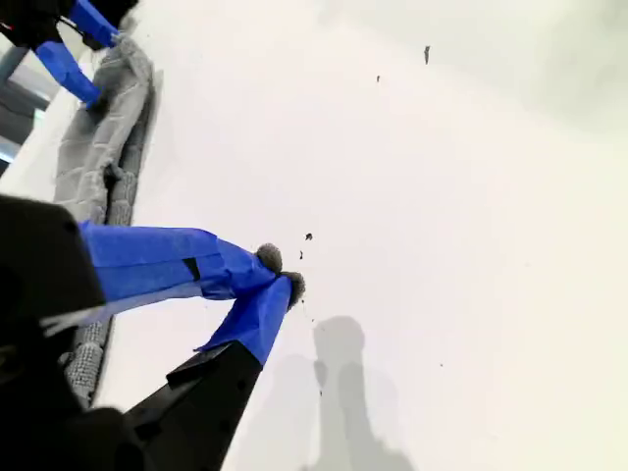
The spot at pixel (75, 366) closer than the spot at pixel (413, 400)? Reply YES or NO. NO
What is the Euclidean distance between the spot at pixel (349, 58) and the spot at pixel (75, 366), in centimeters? About 22.2 cm
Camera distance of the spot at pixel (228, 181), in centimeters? About 25.0 cm
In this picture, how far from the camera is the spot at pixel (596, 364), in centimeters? About 11.0 cm
